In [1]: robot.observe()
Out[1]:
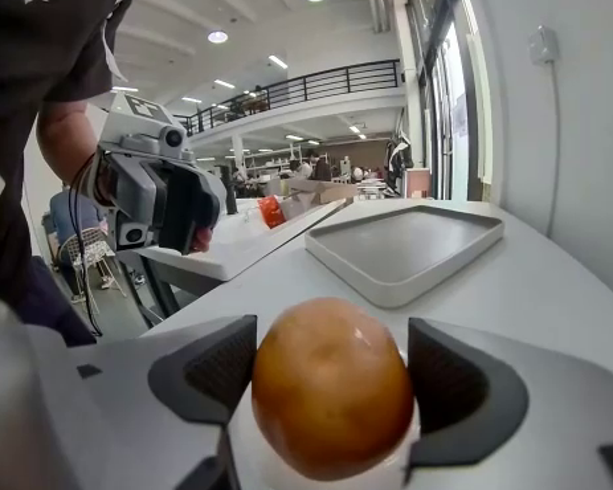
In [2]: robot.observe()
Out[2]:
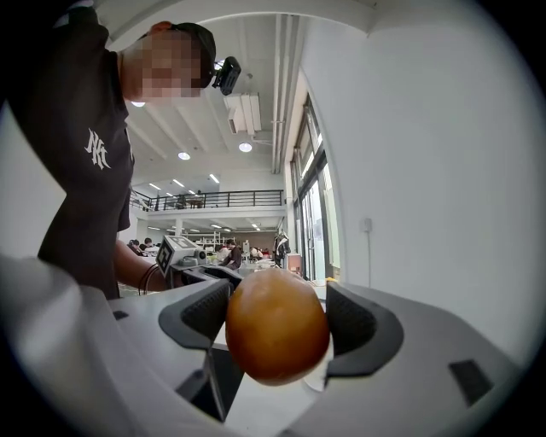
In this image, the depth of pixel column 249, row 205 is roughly 521 cm.
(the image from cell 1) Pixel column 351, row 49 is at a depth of 327 cm.
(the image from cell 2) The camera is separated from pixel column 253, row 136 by 424 cm.
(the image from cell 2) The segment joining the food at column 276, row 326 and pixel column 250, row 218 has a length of 543 cm.
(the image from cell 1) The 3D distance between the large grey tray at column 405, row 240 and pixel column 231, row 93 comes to 688 cm.
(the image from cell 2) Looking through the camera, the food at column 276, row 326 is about 7 cm away.
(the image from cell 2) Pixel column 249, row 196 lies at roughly 529 cm from the camera.
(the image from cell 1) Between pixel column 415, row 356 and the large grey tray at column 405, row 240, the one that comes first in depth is pixel column 415, row 356.
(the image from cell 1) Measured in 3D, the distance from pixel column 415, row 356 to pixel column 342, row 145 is 594 cm.
